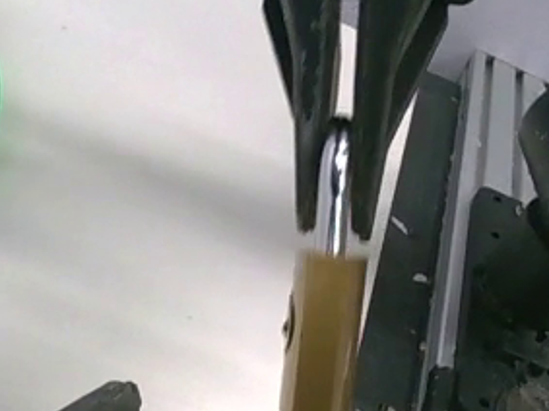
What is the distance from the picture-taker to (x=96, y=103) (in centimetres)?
47.2

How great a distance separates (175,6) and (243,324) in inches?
11.57

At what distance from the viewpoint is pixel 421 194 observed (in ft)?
1.77

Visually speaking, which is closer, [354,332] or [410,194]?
[354,332]

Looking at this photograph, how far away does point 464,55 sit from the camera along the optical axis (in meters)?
0.70

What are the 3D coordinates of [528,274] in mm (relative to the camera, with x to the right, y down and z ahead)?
(141, 38, 406)

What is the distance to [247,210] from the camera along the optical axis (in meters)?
0.45

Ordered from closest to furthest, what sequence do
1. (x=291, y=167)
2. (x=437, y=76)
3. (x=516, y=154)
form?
(x=291, y=167) < (x=516, y=154) < (x=437, y=76)

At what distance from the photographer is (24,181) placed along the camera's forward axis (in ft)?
1.34

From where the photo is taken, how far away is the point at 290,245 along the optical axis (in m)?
0.43

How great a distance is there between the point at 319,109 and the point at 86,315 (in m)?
0.22

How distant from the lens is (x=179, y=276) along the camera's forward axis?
0.39 meters

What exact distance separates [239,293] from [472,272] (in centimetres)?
14.7

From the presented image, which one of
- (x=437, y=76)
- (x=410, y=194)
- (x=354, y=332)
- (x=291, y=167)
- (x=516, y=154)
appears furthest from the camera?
(x=437, y=76)

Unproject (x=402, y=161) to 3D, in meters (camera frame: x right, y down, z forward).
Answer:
(0.095, -0.032, 0.560)

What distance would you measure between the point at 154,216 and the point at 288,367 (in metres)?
0.26

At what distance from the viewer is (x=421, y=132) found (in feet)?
1.96

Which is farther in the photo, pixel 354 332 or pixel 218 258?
pixel 218 258

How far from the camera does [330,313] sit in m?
0.16

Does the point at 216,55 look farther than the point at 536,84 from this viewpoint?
No

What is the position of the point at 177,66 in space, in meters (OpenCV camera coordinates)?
(-0.064, -0.091, 0.528)

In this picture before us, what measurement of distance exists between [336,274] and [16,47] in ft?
1.27

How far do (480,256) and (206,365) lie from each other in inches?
7.66
